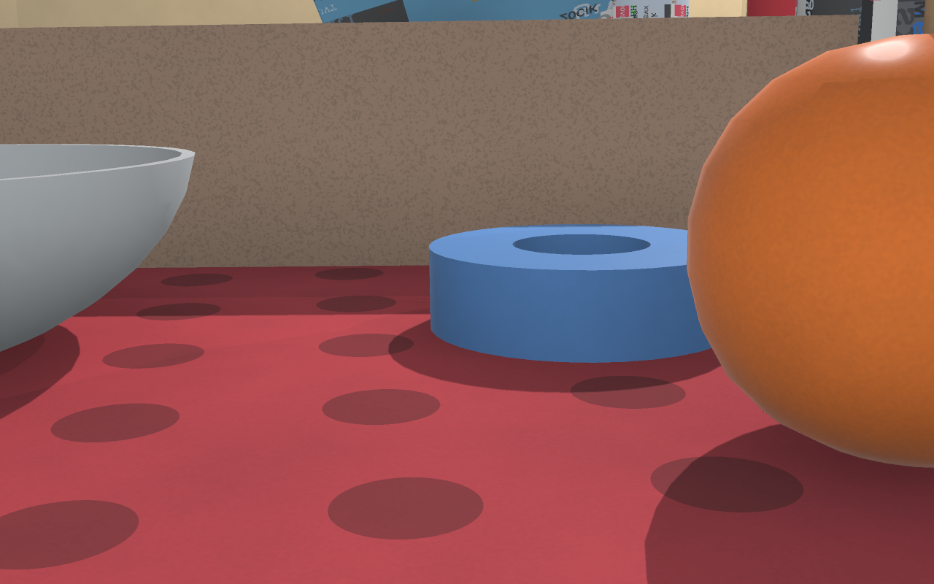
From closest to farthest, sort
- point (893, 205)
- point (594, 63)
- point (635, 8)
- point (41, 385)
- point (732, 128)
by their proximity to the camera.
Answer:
point (893, 205) → point (732, 128) → point (41, 385) → point (594, 63) → point (635, 8)

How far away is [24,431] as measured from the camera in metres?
0.171

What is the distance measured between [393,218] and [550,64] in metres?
0.068

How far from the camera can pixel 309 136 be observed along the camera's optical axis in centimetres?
31.9

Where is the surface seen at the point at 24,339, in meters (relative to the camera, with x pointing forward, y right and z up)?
(0.210, -0.091, -0.010)

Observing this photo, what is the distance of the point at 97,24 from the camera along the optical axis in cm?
89.6

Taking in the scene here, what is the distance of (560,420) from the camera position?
173 mm

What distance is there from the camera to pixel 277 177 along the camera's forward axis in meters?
0.322

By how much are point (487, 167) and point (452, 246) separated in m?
0.087

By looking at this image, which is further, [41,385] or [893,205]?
[41,385]

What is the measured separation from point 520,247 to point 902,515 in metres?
0.129

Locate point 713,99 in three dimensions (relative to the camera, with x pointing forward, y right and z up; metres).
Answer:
(0.314, 0.076, 0.059)

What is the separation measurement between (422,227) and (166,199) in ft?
0.402

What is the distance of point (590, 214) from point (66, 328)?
15.8cm

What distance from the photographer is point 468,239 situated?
0.249 metres

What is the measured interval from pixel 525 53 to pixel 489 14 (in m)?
0.316

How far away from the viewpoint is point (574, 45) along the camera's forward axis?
0.312 meters

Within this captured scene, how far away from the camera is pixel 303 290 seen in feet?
0.946

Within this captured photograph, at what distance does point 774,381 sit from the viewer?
0.459 feet

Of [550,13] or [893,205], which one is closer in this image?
[893,205]

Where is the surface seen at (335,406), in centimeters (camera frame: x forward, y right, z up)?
(18.2, -2.3, -2.0)

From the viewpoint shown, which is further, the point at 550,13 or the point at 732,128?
the point at 550,13

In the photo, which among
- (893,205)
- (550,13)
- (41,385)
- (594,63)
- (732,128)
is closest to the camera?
(893,205)
